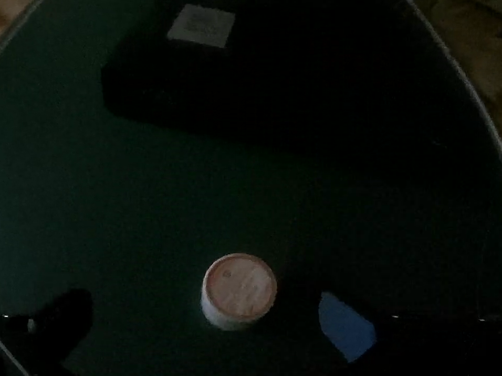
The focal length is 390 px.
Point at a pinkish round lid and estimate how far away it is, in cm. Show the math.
Position in the image: (239, 291)
Opposite edges: (238, 253), (238, 330)
Span in pixels = 330 − 253 = 77 px
Actual span ≈ 4.3 cm
Distance = focal length × actual span / span in pixels = 390 × 4.3 / 77 = 21.8 cm
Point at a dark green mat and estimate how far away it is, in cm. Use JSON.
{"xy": [92, 186], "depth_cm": 26.7}
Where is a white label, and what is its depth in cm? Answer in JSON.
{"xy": [201, 26], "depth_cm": 31.4}
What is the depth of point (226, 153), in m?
0.294
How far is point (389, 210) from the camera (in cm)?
27.8
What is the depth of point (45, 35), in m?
0.375
